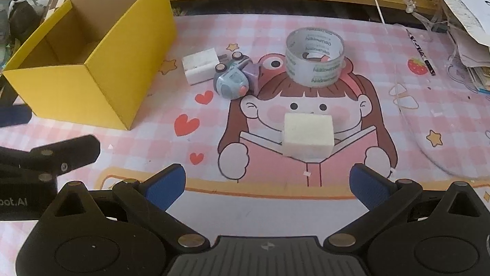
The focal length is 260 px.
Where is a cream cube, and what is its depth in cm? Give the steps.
Position in the image: (308, 139)
Edges: (282, 136), (334, 139)
Apparent span = √((334 - 282)² + (139 - 136)²) = 52 px
True span ≈ 5.4 cm
Distance = focal length · true span / apparent span = 260 · 5.4 / 52 = 27.0 cm
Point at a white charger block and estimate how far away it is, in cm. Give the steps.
Position in the image: (199, 67)
Edges: (184, 72), (219, 61)
Apparent span = √((219 - 184)² + (72 - 61)²) = 37 px
True span ≈ 5.0 cm
Distance = focal length · true span / apparent span = 260 · 5.0 / 37 = 35.1 cm
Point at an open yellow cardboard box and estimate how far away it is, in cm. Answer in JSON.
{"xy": [102, 72], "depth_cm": 24.2}
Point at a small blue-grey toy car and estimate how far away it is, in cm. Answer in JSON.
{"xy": [233, 78], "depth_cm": 30.5}
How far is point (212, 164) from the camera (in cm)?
27.3
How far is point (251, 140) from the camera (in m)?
0.291
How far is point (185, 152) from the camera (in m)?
0.282
